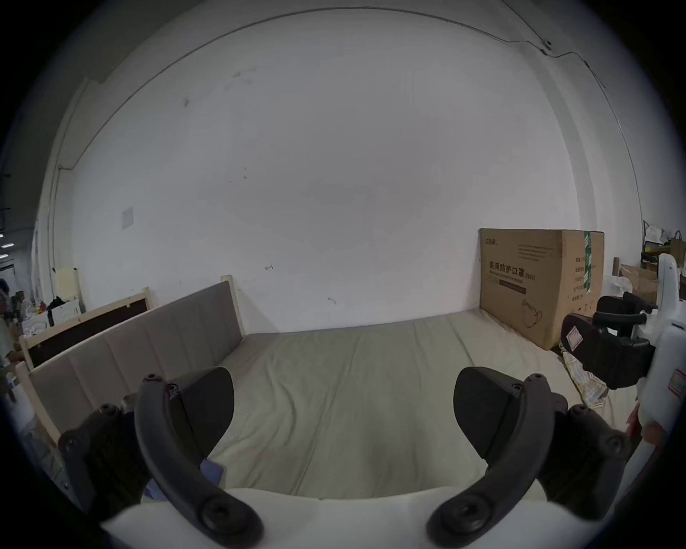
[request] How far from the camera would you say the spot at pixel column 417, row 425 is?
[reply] ~41.9 cm
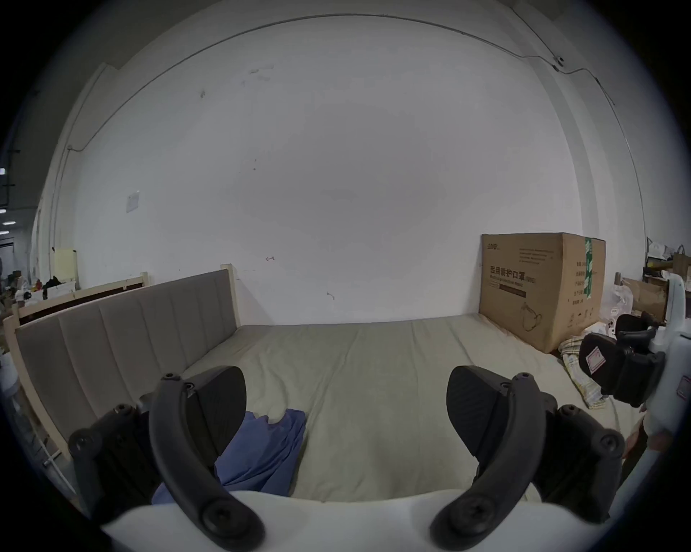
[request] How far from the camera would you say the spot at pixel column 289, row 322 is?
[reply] ~114.7 cm
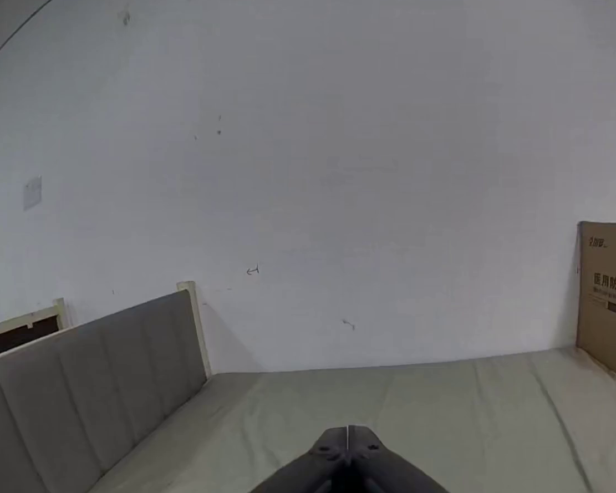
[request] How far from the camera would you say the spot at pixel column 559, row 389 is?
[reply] ~64.1 cm
